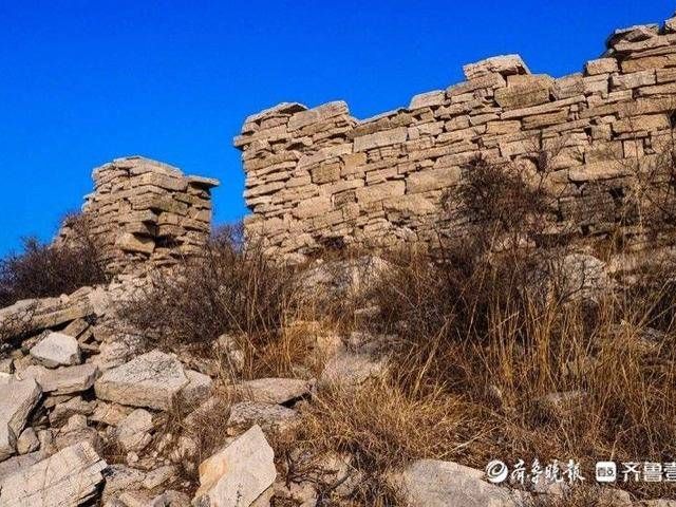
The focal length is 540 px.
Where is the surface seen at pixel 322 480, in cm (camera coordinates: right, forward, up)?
(-7, 245, -103)

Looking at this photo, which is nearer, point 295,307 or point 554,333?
point 554,333

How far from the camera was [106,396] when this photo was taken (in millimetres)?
3319

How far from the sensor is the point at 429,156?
6271mm

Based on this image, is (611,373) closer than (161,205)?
Yes

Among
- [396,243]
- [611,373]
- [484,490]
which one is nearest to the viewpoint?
[484,490]

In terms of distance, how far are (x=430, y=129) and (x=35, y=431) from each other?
16.2 ft

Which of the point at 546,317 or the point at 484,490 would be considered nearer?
the point at 484,490

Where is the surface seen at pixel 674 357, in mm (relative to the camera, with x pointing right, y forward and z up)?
(1644, 2614, -508)

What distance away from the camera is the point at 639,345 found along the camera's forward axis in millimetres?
2746

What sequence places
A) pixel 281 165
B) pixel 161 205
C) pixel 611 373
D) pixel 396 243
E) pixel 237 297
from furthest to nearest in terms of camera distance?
1. pixel 161 205
2. pixel 281 165
3. pixel 396 243
4. pixel 237 297
5. pixel 611 373

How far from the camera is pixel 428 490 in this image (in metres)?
2.25

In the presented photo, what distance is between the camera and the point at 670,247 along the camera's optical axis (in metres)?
3.74

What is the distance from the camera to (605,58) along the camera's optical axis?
5.70 metres

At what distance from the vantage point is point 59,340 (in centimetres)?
409

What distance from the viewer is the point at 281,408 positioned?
2923mm

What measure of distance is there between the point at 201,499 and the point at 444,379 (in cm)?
143

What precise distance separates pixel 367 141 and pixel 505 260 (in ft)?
11.8

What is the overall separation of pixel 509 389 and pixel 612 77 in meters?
4.29

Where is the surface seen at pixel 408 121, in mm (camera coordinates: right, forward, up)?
(851, 6520, 1592)

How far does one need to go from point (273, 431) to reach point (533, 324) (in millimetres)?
1491

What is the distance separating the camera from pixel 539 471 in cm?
223

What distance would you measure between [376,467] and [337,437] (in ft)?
0.86
